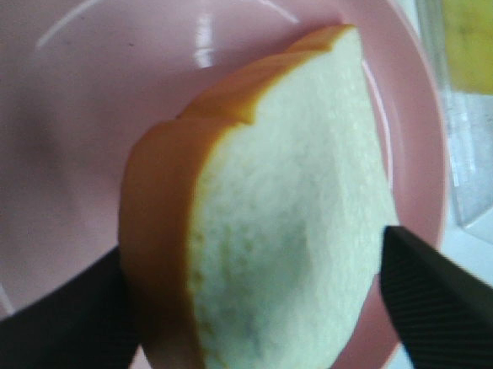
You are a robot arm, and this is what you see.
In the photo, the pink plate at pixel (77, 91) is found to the left of the gripper.
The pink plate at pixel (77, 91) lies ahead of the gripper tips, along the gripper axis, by 33 millimeters.
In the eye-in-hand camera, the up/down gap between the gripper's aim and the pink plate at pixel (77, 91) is 41 millimeters up.
